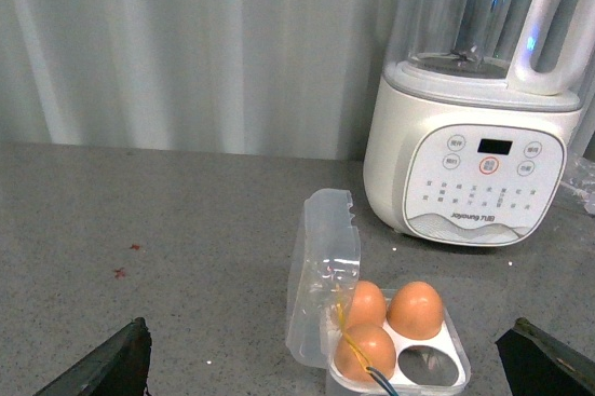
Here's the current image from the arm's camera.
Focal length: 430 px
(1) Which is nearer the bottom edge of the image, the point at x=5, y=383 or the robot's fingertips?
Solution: the point at x=5, y=383
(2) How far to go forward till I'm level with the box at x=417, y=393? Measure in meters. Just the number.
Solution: 0.116
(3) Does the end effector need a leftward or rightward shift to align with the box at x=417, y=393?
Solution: right
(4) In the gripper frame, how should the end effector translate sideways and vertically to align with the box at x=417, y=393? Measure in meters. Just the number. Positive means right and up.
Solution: [0.076, -0.155]
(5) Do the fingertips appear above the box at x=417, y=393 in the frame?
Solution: yes
